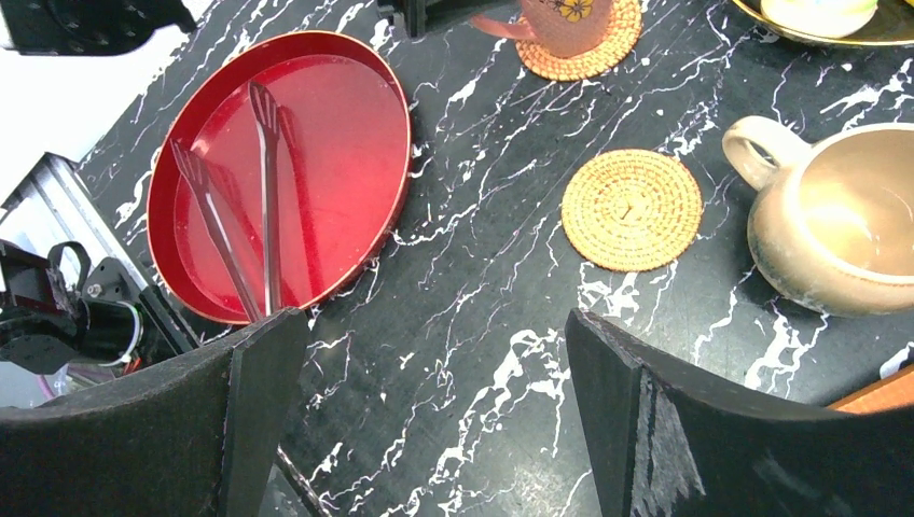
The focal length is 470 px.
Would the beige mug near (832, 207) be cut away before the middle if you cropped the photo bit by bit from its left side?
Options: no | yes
no

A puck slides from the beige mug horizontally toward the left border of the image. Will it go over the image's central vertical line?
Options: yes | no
yes

